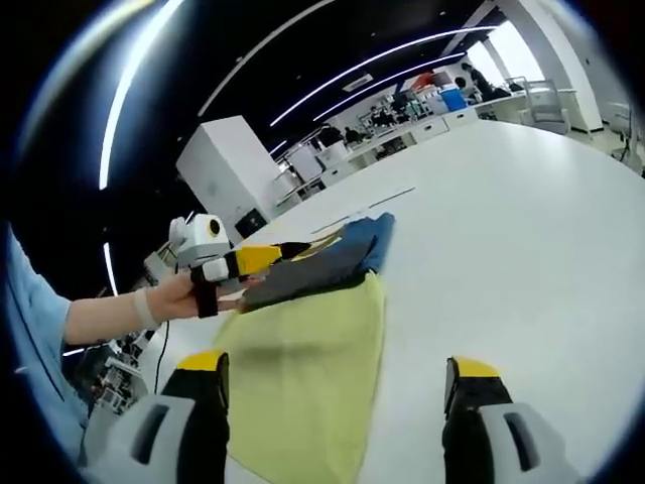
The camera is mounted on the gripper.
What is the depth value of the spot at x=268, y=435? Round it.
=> around 5 in
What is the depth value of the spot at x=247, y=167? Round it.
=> around 106 in
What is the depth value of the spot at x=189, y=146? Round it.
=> around 93 in
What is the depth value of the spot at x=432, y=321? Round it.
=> around 6 in
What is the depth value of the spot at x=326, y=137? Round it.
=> around 151 in
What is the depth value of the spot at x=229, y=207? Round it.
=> around 111 in
